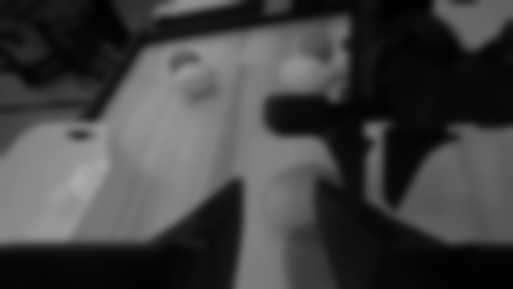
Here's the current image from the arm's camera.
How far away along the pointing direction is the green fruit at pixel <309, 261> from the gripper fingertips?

Approximately 68 millimetres.

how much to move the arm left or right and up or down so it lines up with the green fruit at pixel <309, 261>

That's 31 millimetres to the right and 102 millimetres down.

